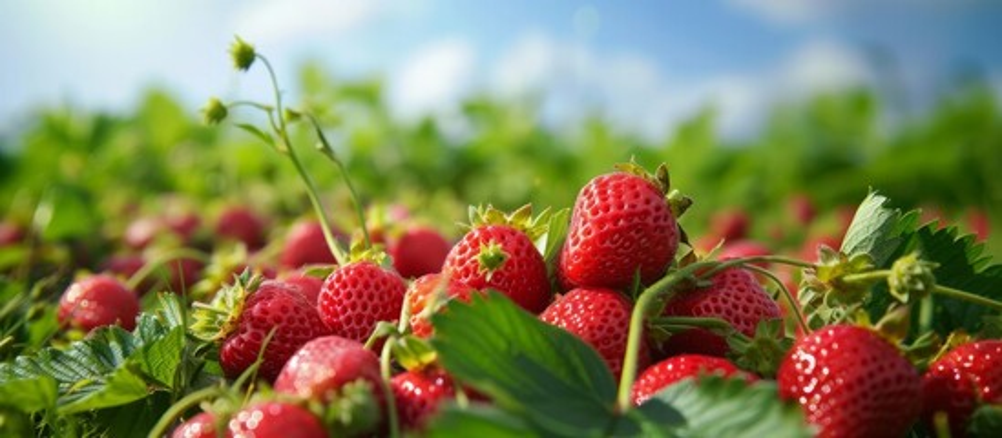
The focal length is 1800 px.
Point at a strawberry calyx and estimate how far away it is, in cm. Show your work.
Pixel: (511, 219)
Endpoints: (469, 214), (548, 223)
Apparent size = √((548 − 469)² + (223 − 214)²) = 80 px
True size ≈ 2.4 cm
Depth = focal length × true size ÷ apparent size = 1800 × 2.4 ÷ 80 = 54.0 cm
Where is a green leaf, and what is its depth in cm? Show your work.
Pixel: (878, 229)
Endpoints: (842, 250), (917, 212)
Apparent size = √((917 − 842)² + (250 − 212)²) = 84 px
True size ≈ 2.5 cm
Depth = focal length × true size ÷ apparent size = 1800 × 2.5 ÷ 84 = 53.6 cm
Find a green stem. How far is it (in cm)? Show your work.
Pixel: (300, 166)
Endpoints: (258, 55), (342, 265)
Apparent size = √((342 − 258)² + (265 − 55)²) = 226 px
True size ≈ 7.5 cm
Depth = focal length × true size ÷ apparent size = 1800 × 7.5 ÷ 226 = 59.7 cm
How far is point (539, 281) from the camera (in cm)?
52.7
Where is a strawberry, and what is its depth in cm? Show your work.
Pixel: (256, 325)
Endpoints: (192, 329), (322, 322)
Apparent size = √((322 − 192)² + (329 − 322)²) = 130 px
True size ≈ 3.7 cm
Depth = focal length × true size ÷ apparent size = 1800 × 3.7 ÷ 130 = 51.2 cm
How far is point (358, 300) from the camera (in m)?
0.519
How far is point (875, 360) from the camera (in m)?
0.465
